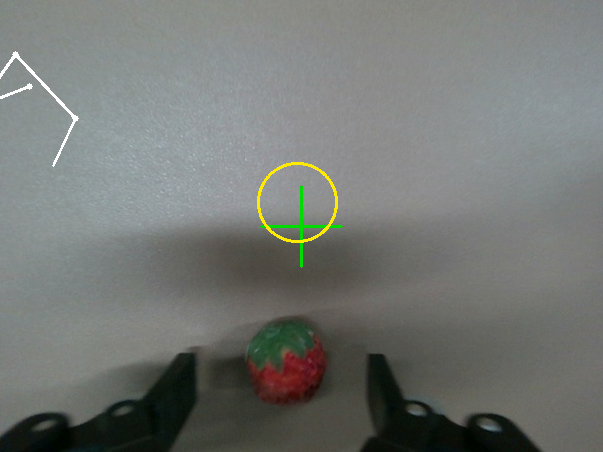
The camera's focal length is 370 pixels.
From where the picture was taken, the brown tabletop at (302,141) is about 6.2 inches away.
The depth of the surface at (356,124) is 6.3 inches.
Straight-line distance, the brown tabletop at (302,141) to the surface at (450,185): 2.8 inches.
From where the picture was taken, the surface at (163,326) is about 6.0 inches away.
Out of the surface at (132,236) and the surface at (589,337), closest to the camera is the surface at (132,236).
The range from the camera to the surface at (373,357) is 5.9 inches.
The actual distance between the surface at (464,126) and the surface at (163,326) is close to 6.3 inches.
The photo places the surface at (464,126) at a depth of 6.6 inches.
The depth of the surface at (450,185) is 6.6 inches.
